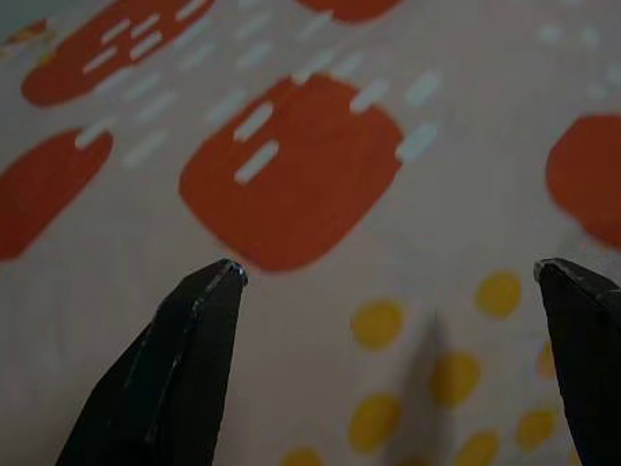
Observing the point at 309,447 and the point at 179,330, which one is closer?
the point at 179,330

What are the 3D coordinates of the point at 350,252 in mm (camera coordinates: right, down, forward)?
(12, 6, 166)

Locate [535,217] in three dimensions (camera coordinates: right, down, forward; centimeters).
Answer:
(7.1, -0.5, 17.0)

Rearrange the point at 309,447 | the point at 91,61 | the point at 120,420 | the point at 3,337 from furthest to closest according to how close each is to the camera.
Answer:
the point at 91,61
the point at 3,337
the point at 309,447
the point at 120,420

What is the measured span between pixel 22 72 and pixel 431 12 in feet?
0.602

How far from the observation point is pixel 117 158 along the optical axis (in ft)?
0.663

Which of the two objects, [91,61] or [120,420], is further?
[91,61]

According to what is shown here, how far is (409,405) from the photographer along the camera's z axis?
0.157m

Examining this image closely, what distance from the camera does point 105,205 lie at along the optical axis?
194 mm

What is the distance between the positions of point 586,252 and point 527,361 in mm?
40

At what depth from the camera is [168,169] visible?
194 millimetres

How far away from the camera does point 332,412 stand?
0.159 metres

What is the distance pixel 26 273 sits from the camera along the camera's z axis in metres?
0.193

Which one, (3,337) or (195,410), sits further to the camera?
(3,337)

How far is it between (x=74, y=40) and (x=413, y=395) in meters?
0.216

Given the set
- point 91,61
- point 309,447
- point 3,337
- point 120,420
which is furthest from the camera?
point 91,61

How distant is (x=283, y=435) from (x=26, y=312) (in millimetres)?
94

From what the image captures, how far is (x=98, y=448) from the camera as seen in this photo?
6.8 centimetres

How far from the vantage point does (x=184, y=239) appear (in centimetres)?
18.1

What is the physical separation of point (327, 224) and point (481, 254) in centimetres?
4.7

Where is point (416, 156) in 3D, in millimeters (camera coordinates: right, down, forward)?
(34, -25, 176)

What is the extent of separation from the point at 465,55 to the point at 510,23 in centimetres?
2.5

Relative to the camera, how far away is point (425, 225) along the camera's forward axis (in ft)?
0.547
